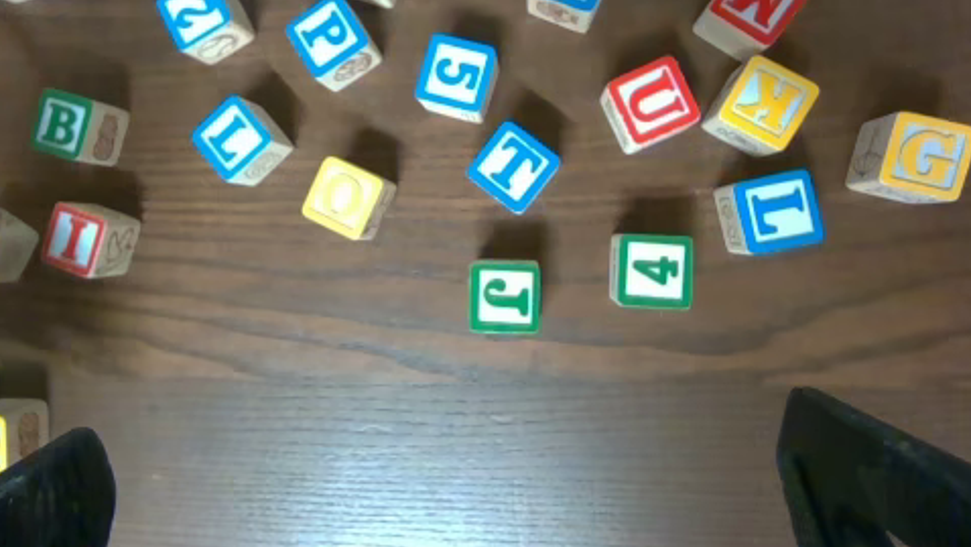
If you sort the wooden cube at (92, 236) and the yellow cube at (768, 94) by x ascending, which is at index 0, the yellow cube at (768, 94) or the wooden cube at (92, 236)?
The wooden cube
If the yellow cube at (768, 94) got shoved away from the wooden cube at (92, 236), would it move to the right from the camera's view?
Yes
